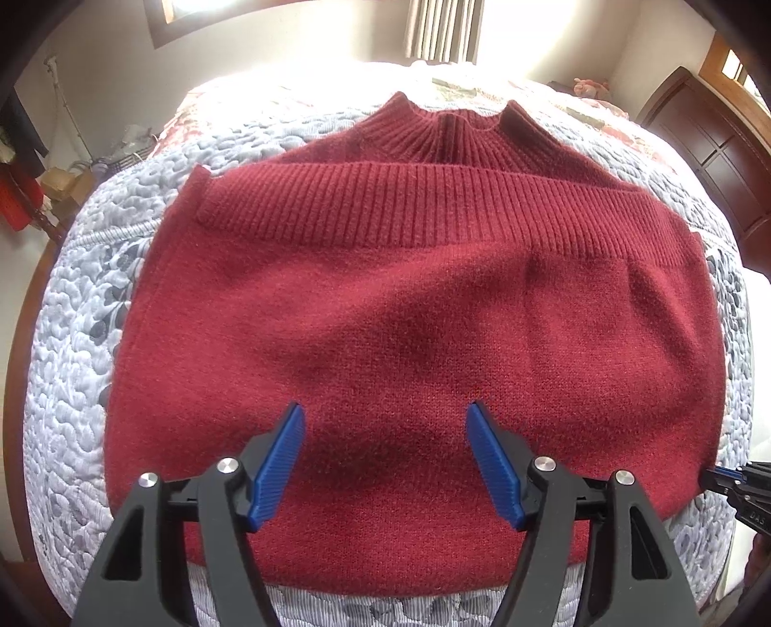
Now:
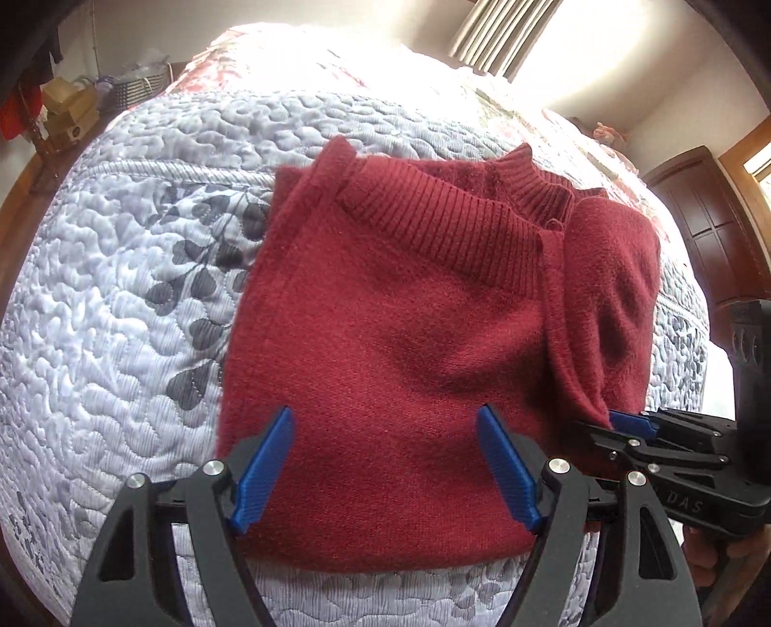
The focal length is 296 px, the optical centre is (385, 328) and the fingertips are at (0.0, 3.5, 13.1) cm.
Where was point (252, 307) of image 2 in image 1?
[129, 323]
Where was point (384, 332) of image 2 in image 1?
[229, 323]
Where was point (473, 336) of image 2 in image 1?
[321, 304]
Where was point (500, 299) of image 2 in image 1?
[361, 259]
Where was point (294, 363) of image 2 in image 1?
[148, 362]
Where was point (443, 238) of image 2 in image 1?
[288, 216]
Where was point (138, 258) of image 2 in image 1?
[86, 307]
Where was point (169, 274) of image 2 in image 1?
[102, 313]
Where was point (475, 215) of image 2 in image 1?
[327, 182]
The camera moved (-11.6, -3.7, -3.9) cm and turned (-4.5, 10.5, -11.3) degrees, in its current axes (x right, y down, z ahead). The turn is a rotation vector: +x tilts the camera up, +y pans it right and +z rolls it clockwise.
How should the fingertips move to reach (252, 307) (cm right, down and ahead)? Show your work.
In image 1: (129, 323)
Lens distortion: too large to triangulate
Depth ≈ 14.5 cm
Right of the camera ≈ -7.1 cm
Down from the camera ≈ -1.1 cm
Offset = (right, down, depth) − fingertips = (-7.1, -1.1, 14.5) − (0.0, 3.5, 13.1) = (-7.1, -4.6, 1.4) cm
Would closing now pinch that exact spot? no
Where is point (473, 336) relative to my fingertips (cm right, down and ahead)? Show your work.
In image 1: (321, 304)
Lens distortion: small
Without the rotation = (321, 304) rotated by (4.5, -10.5, 11.3) degrees = (269, 260)
Disparity in x = 269 − 473 = -204 px
Pixels from centre = 269 − 385 = -116 px
Depth = (focal length × move right − pixels from centre × move ahead) ÷ disparity = (296 × (-11.6) − (-116) × (-3.9)) ÷ (-204) = (-3433.6 − 452.4) ÷ (-204) = -3886 ÷ (-204) = 19.0 cm
Right of the camera ≈ 5.8 cm
Down from the camera ≈ 0.5 cm
Offset = (right, down, depth) − fingertips = (5.8, 0.5, 19.0) − (0.0, 3.5, 13.1) = (5.8, -3.0, 5.9) cm
Would closing now pinch that exact spot? no
